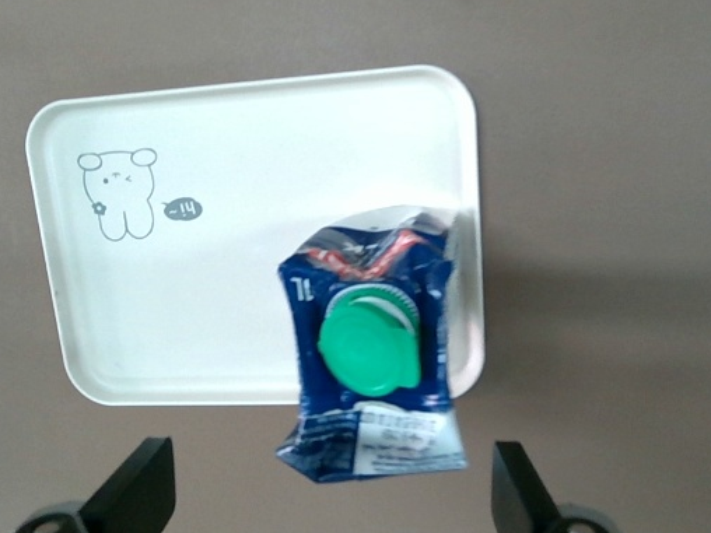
> Guess how far the point at 433,109 is from the lens. (Unit: metres)
It's about 0.341 m away.
> Given 0.2 m, is the point at 51,353 nearer the camera than that?
no
> How far into the scene is the point at 452,84, counting from the camera, in metres?
I'd estimate 0.333 m.
> Work out how far the point at 573,337 is from the camera's viewpoint. (Unit: metres)
About 0.358 m.
> Distance of the point at 490,406 from the lens, in metres?
0.375 m, roughly.
> Let me know the depth of the point at 494,291. (Unit: metres)
It's roughly 0.360 m from the lens.
> From this vantage point, how far off is the point at 518,17, in metres?
Roughly 0.325 m from the viewpoint.
